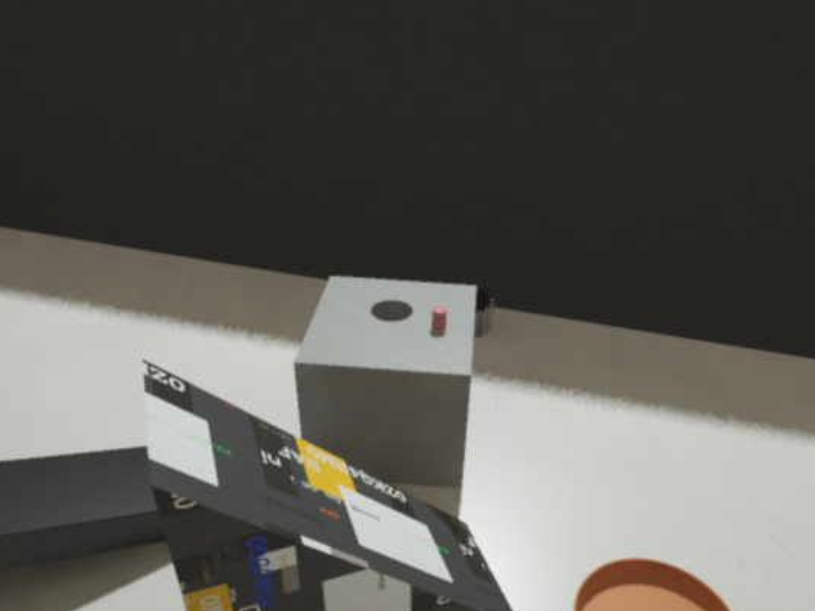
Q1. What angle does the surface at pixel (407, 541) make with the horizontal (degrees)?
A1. 45

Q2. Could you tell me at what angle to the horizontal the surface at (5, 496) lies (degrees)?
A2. 16

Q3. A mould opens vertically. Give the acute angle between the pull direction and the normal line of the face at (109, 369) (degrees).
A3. 0

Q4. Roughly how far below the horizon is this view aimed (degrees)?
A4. 31

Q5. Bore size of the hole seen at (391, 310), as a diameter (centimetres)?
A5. 2

